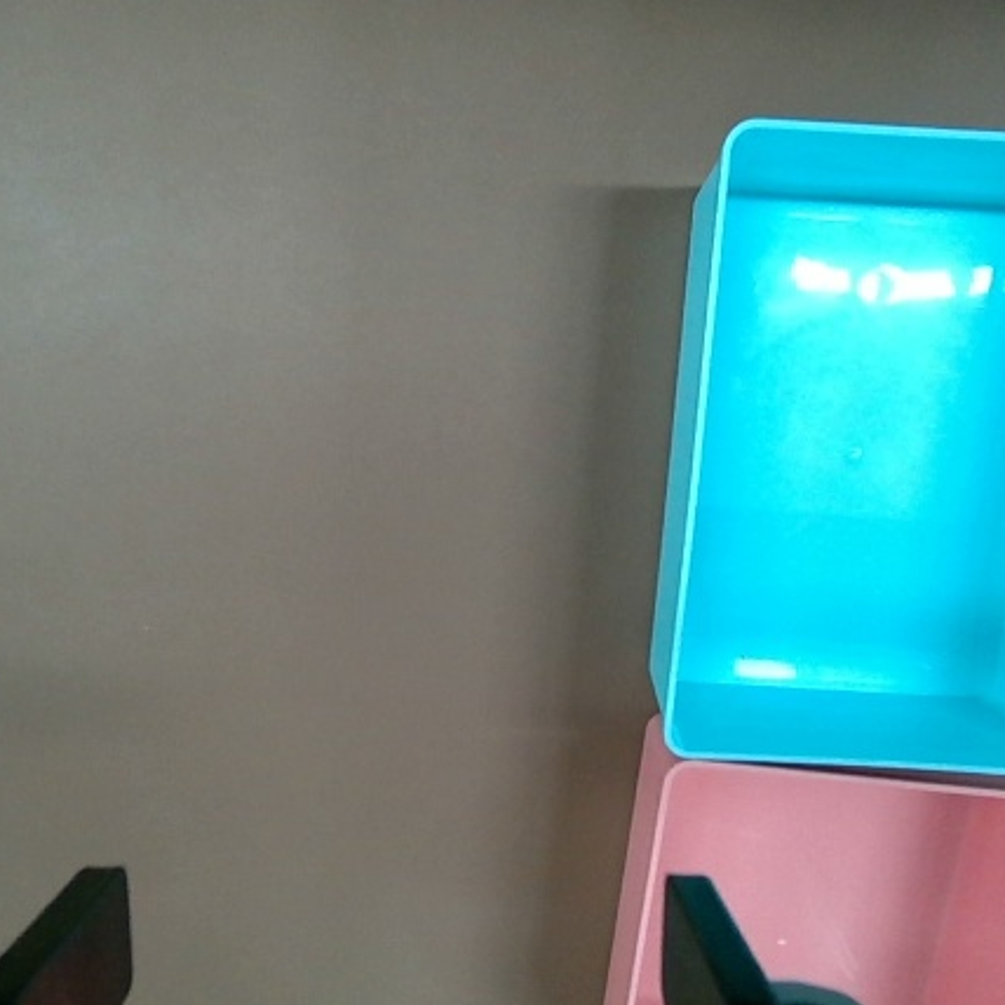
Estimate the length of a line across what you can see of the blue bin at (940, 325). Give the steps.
Actual size ≈ 32.1 cm
Edge pixels: (900, 767), (961, 133)
Size in the image = √((961 - 900)² + (767 - 133)²) = 637 px
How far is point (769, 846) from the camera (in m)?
0.600
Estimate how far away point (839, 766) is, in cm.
50.0
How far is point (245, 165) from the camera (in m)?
0.525
